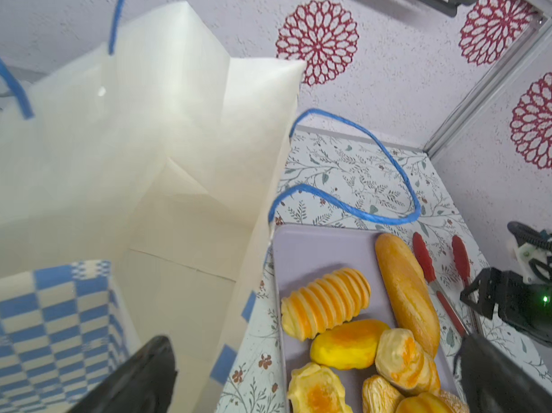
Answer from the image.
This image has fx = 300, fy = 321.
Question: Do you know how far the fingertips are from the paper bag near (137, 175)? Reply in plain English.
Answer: 32.0 cm away.

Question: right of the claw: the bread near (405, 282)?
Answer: Yes.

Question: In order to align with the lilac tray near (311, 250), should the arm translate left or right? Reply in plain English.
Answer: Left!

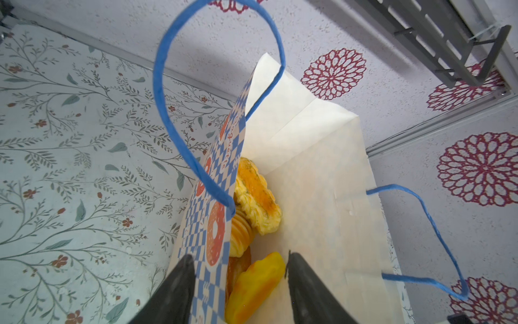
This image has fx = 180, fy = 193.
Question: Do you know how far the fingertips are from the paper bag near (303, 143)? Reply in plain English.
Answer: 23.9 cm away.

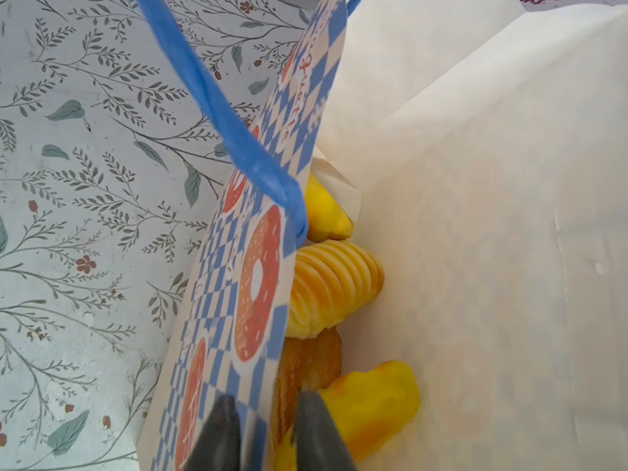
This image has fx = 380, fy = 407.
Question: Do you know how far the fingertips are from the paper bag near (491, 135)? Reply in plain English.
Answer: 21.9 cm away.

